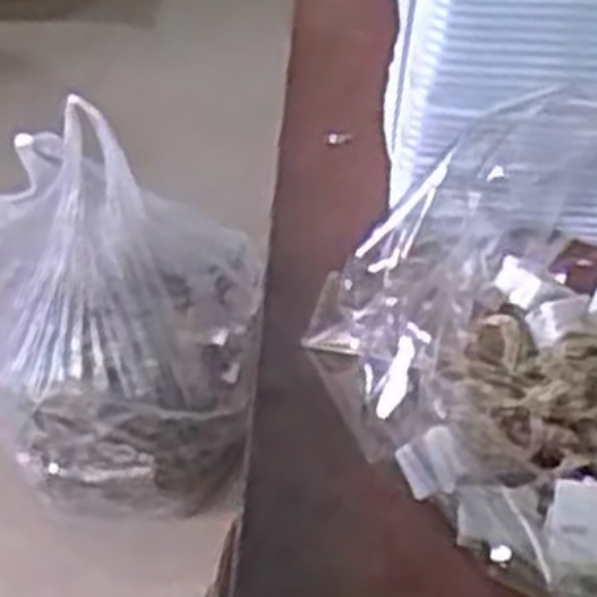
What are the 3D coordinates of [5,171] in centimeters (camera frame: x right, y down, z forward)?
(-43.9, -19.0, 186.7)

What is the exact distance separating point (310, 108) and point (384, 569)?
27.9 cm

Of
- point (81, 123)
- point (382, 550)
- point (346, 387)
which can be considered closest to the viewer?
point (382, 550)

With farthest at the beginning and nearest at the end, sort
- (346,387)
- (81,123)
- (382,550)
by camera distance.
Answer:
(81,123), (346,387), (382,550)

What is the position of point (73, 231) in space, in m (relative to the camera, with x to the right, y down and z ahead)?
(-0.233, -0.069, 1.289)

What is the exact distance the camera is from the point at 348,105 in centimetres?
64.2

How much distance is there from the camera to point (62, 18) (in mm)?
2352

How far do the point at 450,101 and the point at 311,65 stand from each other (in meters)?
0.179

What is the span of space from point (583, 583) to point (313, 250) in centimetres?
19.8

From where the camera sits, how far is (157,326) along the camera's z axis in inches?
50.74

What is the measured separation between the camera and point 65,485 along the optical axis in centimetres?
130.5

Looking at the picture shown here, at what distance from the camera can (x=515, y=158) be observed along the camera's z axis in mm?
526

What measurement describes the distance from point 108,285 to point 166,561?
29.2 centimetres

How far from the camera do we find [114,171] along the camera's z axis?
4.251ft

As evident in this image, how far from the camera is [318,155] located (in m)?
0.614

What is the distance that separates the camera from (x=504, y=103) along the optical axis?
1.668 ft

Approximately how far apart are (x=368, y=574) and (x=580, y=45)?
0.228m

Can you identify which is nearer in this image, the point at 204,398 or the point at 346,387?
the point at 346,387

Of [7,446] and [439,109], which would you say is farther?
[7,446]

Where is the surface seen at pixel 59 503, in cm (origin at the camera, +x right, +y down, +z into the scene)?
(-25.1, 21.4, 130.7)

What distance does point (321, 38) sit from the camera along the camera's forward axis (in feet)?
2.311

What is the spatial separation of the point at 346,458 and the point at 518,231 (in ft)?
0.511

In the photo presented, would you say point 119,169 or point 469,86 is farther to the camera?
point 119,169
